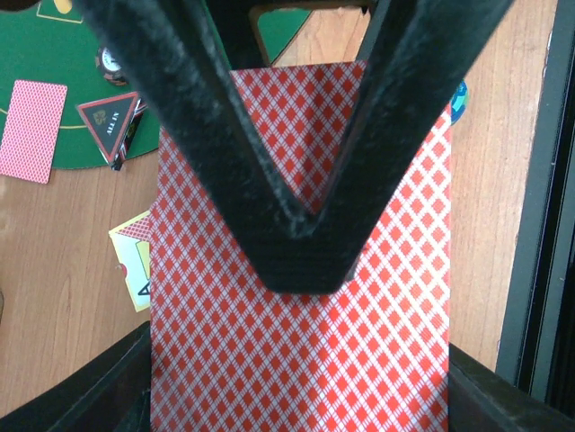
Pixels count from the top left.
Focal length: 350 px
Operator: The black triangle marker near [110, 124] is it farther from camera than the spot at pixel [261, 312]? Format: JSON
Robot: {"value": true}
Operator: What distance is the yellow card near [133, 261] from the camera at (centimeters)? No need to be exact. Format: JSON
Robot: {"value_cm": 26}
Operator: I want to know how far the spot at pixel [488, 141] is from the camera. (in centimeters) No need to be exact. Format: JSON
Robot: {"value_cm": 22}
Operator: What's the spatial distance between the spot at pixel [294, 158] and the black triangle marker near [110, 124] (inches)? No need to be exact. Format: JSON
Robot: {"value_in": 10}
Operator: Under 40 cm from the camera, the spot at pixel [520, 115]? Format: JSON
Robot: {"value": true}
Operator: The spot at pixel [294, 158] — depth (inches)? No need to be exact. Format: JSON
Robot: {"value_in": 3}
